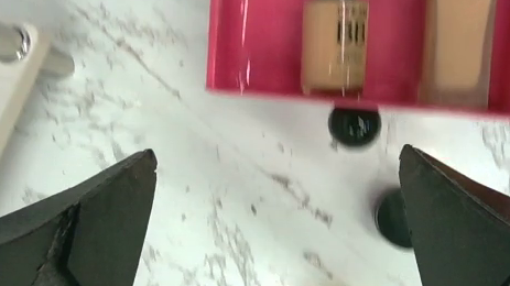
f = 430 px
Operator: Sideways adjustment for the beige bottle at (335, 21)? Give it in millimeters.
Robot: right: 30
Operator: Would the gripper still be short of the beige bottle at (335, 21) after advancing 200 mm in the direction it points? (yes/no)
Robot: no
